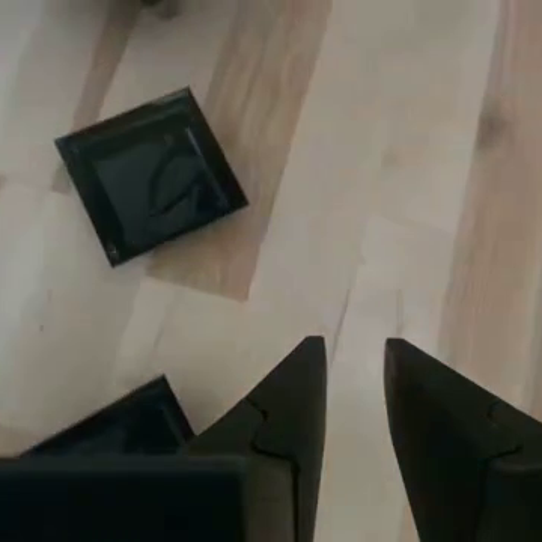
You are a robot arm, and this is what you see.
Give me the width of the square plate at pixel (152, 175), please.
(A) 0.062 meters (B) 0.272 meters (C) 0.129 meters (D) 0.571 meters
(A)
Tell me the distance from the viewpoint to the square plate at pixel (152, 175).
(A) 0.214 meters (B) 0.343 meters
(A)
